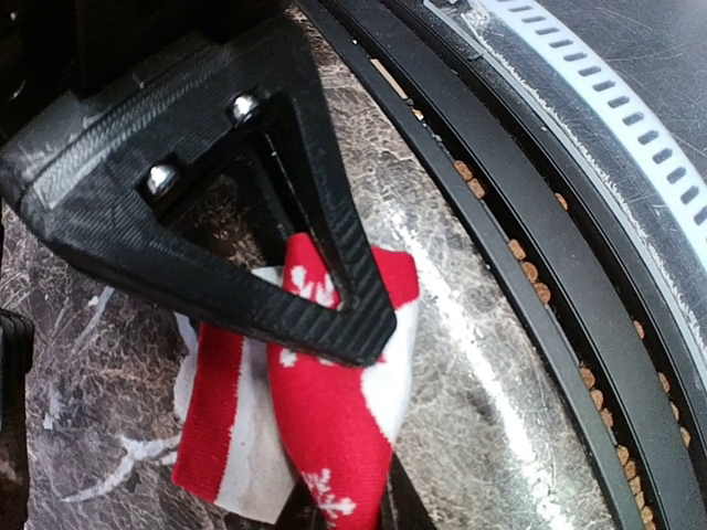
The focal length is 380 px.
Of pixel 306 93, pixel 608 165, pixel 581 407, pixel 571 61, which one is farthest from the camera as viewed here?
pixel 571 61

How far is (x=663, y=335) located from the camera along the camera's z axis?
0.342ft

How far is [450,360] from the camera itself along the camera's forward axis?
110 mm

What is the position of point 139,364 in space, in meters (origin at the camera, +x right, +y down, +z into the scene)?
(-0.071, 0.034, 0.116)

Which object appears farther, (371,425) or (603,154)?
(603,154)

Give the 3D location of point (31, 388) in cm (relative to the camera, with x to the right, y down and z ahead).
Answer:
(-13.0, 5.0, 11.4)

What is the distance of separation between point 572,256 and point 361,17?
15.2 cm

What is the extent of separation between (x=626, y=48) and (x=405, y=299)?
20.4 cm

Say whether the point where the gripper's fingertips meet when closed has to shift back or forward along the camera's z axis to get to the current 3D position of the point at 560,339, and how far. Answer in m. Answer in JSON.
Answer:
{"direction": "forward", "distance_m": 0.018}

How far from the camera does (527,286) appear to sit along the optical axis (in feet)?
0.377

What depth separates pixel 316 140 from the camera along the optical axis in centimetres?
7.6

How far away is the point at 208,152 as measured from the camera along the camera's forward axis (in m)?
0.062

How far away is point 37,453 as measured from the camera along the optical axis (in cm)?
10.5

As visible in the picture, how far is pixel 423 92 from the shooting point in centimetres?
14.5

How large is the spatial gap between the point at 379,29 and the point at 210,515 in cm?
21.4

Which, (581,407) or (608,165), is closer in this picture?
(581,407)

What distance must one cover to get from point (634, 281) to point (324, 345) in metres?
0.117

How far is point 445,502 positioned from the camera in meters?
0.095

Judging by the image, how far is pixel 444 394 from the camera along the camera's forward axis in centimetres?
10.6

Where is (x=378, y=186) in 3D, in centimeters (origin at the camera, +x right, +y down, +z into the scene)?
(1.2, -2.8, 13.1)

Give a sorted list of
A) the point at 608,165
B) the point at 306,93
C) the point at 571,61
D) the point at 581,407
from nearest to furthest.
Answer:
the point at 306,93 < the point at 581,407 < the point at 608,165 < the point at 571,61

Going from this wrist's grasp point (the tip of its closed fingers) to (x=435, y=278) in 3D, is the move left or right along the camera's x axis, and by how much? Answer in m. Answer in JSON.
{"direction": "right", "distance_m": 0.027}

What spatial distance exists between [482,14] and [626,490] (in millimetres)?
217

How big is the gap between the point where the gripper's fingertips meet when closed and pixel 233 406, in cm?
3.6

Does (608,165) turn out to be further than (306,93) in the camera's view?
Yes

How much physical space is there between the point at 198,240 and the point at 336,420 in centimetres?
8.6

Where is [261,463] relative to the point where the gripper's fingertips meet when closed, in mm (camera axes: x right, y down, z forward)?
(-25, 2, 3)
